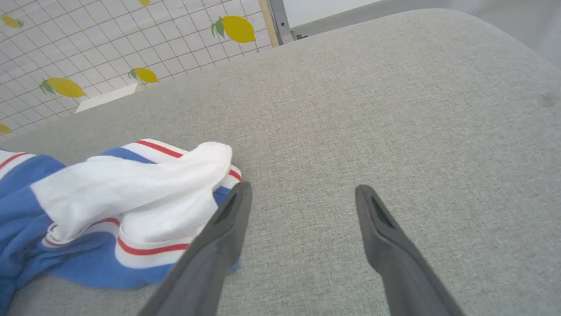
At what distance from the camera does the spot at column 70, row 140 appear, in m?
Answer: Roughly 0.340 m.
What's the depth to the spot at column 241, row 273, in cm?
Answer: 17.8 cm, roughly.
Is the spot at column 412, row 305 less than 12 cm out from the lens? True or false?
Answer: true
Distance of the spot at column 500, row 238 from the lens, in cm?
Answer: 15.3 cm or so.
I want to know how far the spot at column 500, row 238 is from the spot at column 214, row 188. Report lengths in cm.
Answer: It's about 19.0 cm.
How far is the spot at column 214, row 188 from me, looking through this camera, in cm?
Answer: It's roughly 19.2 cm from the lens.
